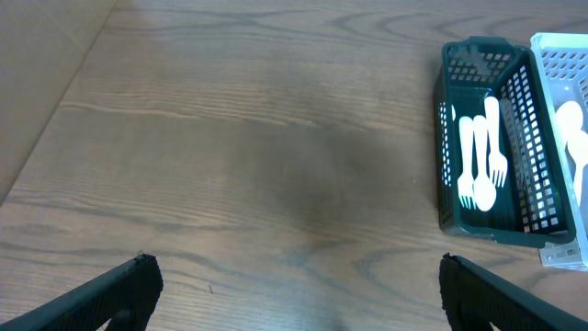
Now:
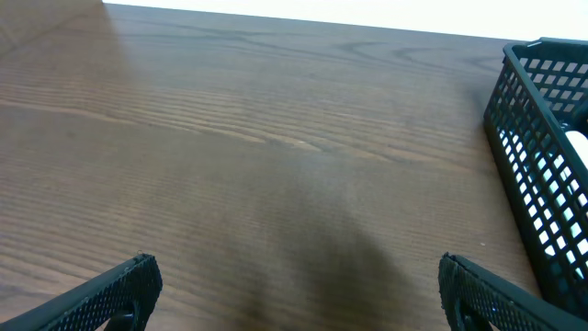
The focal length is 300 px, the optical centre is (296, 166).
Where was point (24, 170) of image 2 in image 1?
[148, 160]
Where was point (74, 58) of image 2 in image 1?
[133, 60]
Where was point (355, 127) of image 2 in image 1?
[344, 105]
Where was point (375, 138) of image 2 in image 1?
[357, 114]
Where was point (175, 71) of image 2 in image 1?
[212, 66]
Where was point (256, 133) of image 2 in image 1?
[280, 118]
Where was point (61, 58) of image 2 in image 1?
[123, 62]
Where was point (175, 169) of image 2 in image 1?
[235, 150]
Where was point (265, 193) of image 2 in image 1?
[291, 161]
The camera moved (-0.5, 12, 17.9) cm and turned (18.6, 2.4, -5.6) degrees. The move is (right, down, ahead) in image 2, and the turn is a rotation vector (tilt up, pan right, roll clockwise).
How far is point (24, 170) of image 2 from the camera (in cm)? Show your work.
In image 1: (148, 160)
Lens distortion: small
With the camera's turn undone = (148, 160) rotated by (-18.6, -2.4, 5.6) degrees = (122, 245)
Parallax in x = 122 - 24 = 98 px
Pixels from centre = 122 - 296 = -174 px
Depth = (focal length * move right - pixels from centre * move ahead) / parallax = (300 * (-0.5) - (-174) * 17.9) / 98 = (-150 - (-3114.6)) / 98 = 2964.6 / 98 = 30.3 cm
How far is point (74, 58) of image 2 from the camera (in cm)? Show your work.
In image 1: (133, 60)
Lens distortion: small
With the camera's turn undone = (133, 60) rotated by (-18.6, -2.4, 5.6) degrees = (134, 145)
Parallax in y = 145 - 58 = 87 px
Pixels from centre = 145 - 166 = -21 px
Depth = (focal length * move down - pixels from centre * move ahead) / parallax = (300 * 12 - (-21) * 17.9) / 87 = (3600 - (-375.9)) / 87 = 3975.9 / 87 = 45.7 cm
